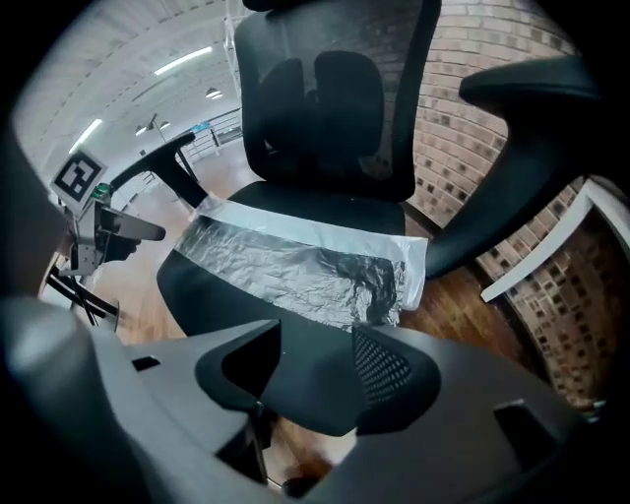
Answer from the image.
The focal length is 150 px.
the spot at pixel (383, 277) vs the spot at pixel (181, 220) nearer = spot at pixel (383, 277)
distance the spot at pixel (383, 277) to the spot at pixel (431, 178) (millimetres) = 772
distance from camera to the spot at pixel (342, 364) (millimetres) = 146
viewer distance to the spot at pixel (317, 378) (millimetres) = 140
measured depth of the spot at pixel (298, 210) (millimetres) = 317
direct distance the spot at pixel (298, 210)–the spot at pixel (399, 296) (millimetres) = 251
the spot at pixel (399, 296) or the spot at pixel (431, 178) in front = spot at pixel (399, 296)
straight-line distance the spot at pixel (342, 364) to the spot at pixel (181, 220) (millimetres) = 1942
